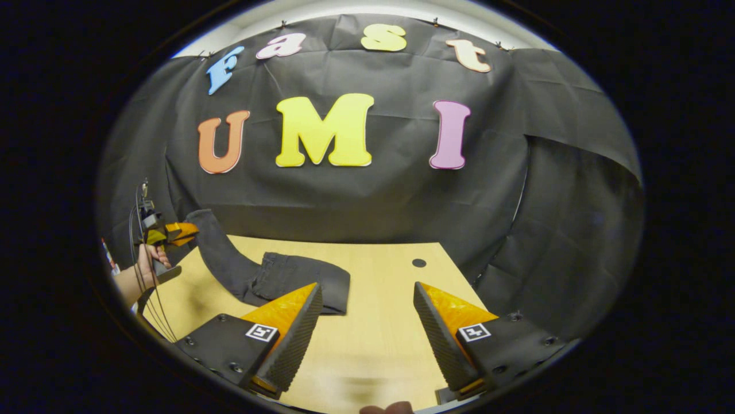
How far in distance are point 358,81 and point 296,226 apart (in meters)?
0.698

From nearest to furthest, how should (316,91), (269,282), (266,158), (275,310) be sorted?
(275,310) < (269,282) < (316,91) < (266,158)

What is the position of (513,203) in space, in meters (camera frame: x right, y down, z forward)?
(0.716, -0.048, 0.709)

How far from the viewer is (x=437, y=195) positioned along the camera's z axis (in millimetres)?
720

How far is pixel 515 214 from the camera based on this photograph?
72.6cm

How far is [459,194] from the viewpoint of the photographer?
0.722 meters

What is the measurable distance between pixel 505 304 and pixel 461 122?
3.653 feet

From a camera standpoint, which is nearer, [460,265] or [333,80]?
[333,80]

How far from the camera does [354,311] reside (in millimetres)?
434

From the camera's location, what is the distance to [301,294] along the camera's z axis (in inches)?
4.73

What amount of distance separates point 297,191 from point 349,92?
18.27 inches

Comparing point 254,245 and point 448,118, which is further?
point 254,245

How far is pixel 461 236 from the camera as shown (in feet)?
2.627

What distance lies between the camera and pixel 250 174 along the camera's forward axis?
616 mm

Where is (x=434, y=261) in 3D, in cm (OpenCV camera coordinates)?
(26.3, 22.3, 67.5)

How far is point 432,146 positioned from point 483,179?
303 millimetres

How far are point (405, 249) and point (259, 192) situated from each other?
0.665 m

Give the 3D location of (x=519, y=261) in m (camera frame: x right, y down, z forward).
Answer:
(0.798, 0.297, 0.700)

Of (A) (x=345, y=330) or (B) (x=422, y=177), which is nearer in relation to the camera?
(A) (x=345, y=330)

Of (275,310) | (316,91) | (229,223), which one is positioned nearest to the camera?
(275,310)

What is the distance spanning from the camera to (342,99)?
53.9 centimetres

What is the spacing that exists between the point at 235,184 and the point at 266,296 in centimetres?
53.2

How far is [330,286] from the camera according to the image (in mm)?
457
